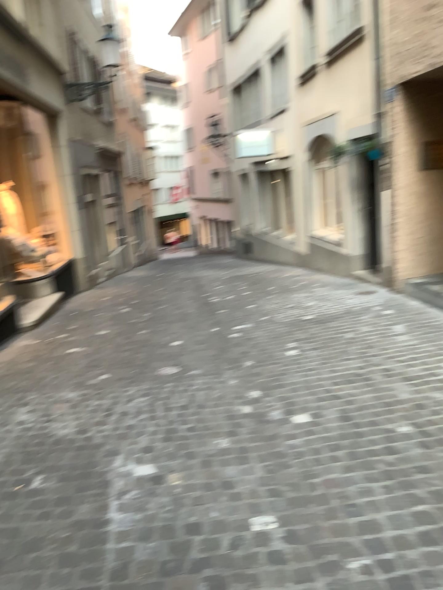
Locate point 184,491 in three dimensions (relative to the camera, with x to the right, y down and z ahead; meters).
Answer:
(-0.19, 0.99, 2.47)

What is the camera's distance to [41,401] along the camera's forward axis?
3736 mm

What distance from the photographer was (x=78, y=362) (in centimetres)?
463

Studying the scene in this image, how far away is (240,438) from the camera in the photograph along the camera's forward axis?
3.00 metres

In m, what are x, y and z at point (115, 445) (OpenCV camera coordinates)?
(-0.65, 0.92, 2.99)

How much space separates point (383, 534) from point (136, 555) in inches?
40.9

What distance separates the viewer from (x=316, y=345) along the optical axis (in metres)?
4.62

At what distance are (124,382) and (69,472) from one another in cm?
137

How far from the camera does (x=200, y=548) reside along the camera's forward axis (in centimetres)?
206

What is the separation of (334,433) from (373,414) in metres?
0.35

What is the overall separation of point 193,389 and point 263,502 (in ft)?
5.14

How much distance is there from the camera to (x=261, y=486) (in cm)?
248

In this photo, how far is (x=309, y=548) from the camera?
2043mm

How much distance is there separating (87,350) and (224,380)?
1693mm

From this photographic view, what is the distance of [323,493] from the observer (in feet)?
7.86

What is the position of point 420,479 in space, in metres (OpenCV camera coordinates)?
(0.98, 0.92, 2.44)

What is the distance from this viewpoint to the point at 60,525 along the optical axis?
2.25 meters
